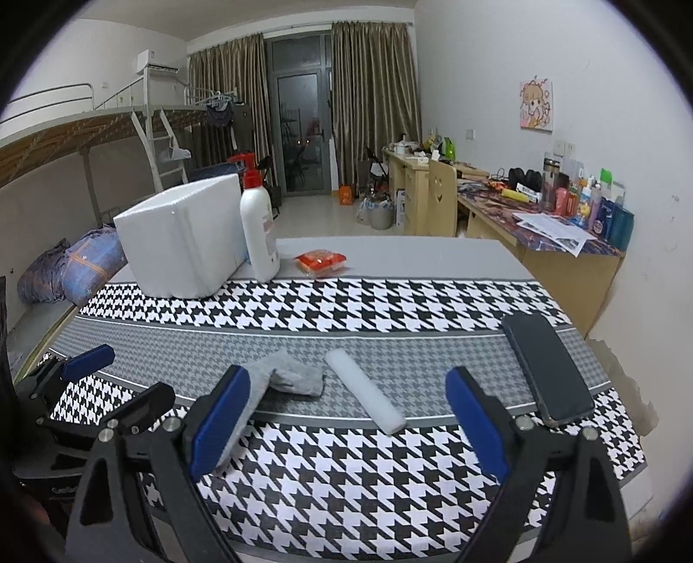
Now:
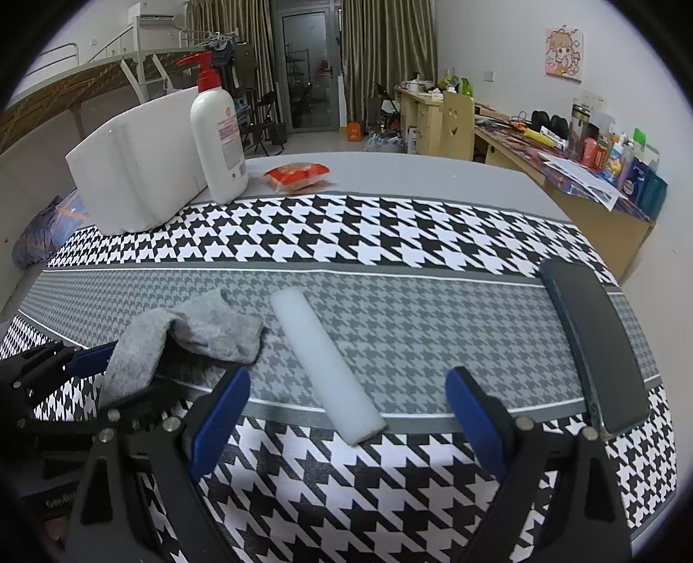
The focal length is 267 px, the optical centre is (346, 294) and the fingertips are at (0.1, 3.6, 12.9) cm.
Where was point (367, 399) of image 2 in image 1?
[395, 409]
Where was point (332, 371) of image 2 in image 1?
[373, 396]
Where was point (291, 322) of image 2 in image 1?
[342, 370]
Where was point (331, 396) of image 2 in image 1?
[374, 409]
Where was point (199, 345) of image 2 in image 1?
[286, 386]
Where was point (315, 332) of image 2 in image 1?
[359, 375]
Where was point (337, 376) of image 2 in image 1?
[376, 398]
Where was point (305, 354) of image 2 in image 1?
[354, 388]
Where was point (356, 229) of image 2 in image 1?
[372, 306]
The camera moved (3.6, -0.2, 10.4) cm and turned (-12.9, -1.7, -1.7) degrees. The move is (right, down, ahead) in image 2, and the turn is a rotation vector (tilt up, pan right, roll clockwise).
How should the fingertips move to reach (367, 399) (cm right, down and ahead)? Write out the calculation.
Same point in image 1: (395, 409)
Lens distortion: too large to triangulate
Depth by eye ≈ 12.4 cm
Right of the camera ≈ 1.0 cm
Down from the camera ≈ 5.2 cm
Offset = (right, down, depth) − fingertips = (1.0, 5.2, 12.4) − (0.1, 3.6, 12.9) = (0.9, 1.6, -0.5) cm
Between the fingers? maybe
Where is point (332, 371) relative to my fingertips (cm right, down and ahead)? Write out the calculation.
Same point in image 1: (373, 396)
Lens distortion: small
With the camera's turn undone = (373, 396) rotated by (12.9, 1.7, 1.7) degrees = (377, 333)
Parallax in x = 377 − 332 = 45 px
Pixels from centre = 377 − 346 = 31 px
Depth = (focal length × move right − pixels from centre × move ahead) ÷ parallax = (267 × 3.6 − 31 × 10.4) ÷ 45 = (961.2 − 322.4) ÷ 45 = 638.8 ÷ 45 = 14.2 cm
Right of the camera = (x − centre x) × depth ÷ focal length = (332 − 346) × 14.2 ÷ 267 = -0.7 cm
Down from the camera = (y − centre y) × depth ÷ focal length = (371 − 294) × 14.2 ÷ 267 = 4.1 cm
Offset = (right, down, depth) − fingertips = (-0.7, 4.1, 14.2) − (0.1, 3.6, 12.9) = (-0.8, 0.5, 1.3) cm
Between the fingers? maybe
